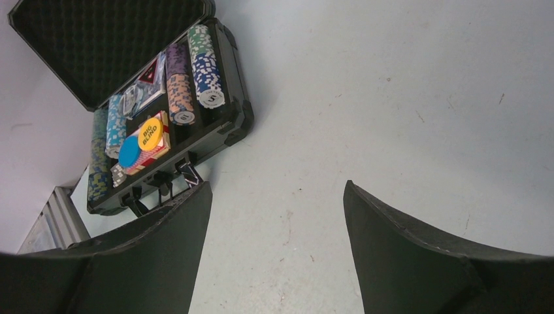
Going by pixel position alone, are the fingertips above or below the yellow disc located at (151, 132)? Below.
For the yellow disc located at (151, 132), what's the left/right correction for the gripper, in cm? 18.4 to the left
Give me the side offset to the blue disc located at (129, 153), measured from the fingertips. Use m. 0.226 to the left
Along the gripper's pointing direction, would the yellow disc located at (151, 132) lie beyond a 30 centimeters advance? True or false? False.
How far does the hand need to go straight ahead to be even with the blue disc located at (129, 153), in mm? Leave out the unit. 192
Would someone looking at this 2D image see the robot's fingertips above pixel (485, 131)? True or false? False.
